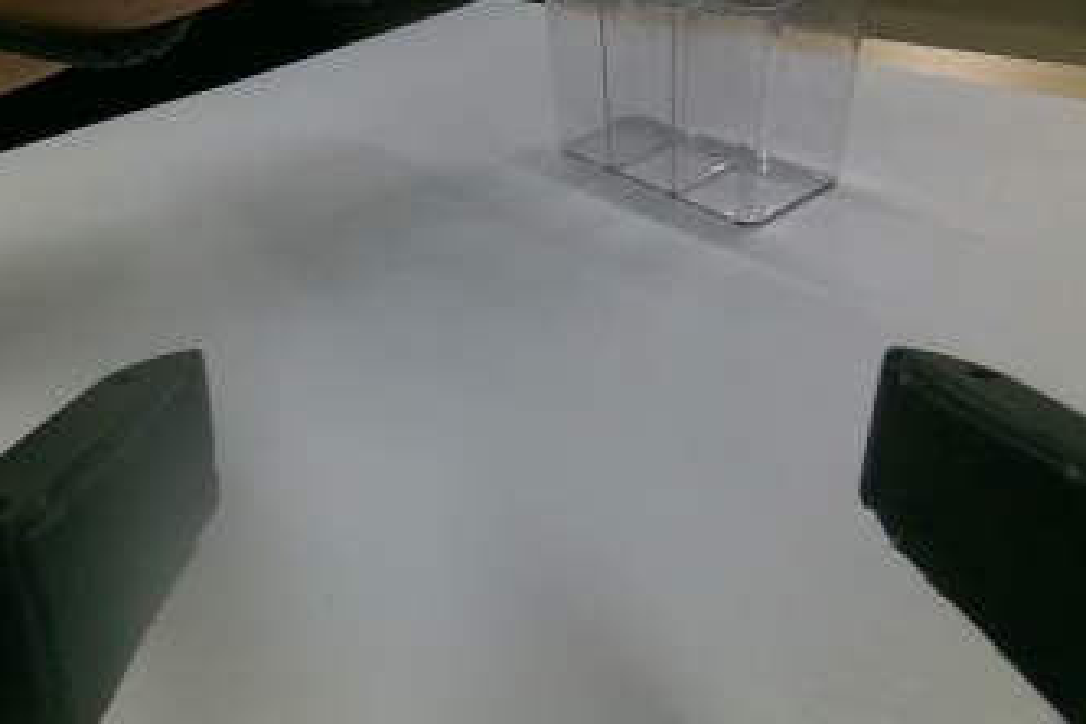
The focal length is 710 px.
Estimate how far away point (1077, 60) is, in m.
1.18
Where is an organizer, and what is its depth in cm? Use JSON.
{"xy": [702, 30], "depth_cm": 25.6}
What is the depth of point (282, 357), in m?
0.27
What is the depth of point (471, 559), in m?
0.18
